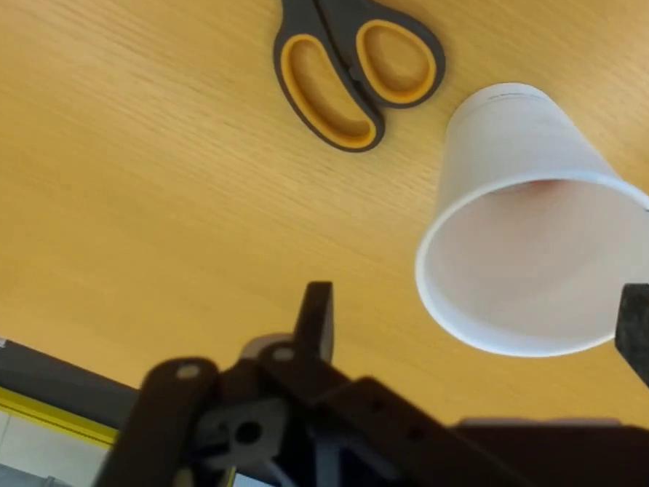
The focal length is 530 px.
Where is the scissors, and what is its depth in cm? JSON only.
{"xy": [334, 14], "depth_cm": 23.5}
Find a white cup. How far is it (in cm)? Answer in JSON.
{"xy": [547, 233], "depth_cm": 25.2}
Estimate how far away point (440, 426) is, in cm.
8.7
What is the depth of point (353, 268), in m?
0.328
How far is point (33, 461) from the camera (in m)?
2.017
